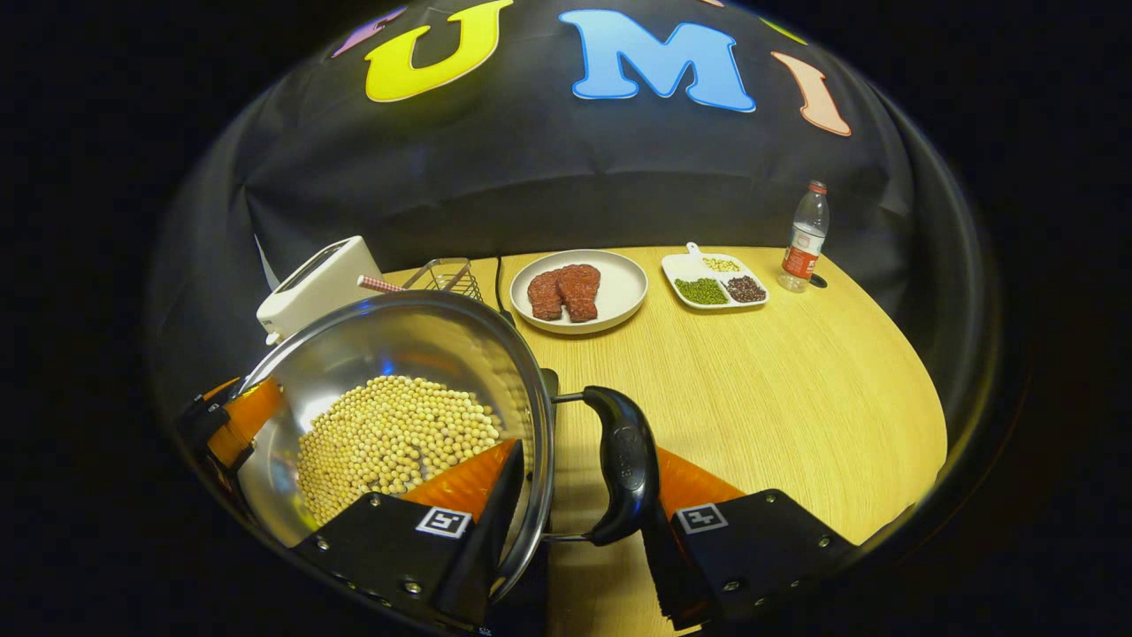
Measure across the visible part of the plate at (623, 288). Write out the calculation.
True size ≈ 19.9 cm
Edge pixels: (510, 291), (646, 291)
Apparent size = 646 - 510 = 136 px
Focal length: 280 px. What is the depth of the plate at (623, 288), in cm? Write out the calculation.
Distance from the camera = focal length · true size / apparent size = 280 · 19.9 / 136 = 41.0 cm
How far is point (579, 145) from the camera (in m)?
0.378
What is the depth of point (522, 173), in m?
0.413
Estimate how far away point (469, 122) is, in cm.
33.1
